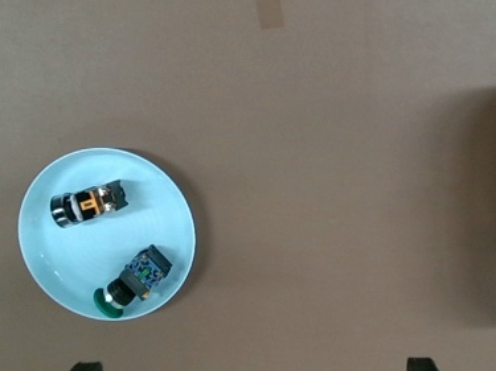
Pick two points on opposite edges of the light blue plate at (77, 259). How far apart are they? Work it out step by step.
Real size ~ 18.4 cm
Edges: (19, 234), (195, 234)
Apparent size = 195 - 19 = 176 px
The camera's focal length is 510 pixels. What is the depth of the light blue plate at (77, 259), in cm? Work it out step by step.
Distance = focal length * real size / apparent size = 510 * 18.4 / 176 = 53.3 cm
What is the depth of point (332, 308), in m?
0.551
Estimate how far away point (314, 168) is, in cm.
52.6
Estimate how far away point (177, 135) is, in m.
0.525
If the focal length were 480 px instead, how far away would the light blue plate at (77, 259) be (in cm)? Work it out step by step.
Distance = focal length * real size / apparent size = 480 * 18.4 / 176 = 50.2 cm
